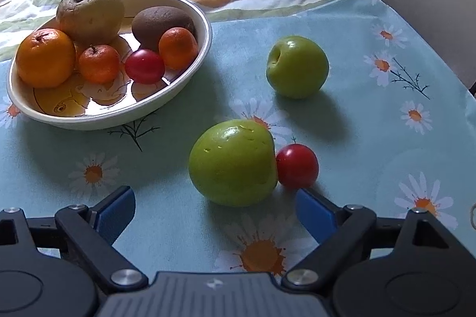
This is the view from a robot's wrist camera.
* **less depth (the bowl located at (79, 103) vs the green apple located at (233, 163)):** The green apple
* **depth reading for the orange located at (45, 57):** 0.226 m
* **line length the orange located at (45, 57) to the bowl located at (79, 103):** 0.052 m
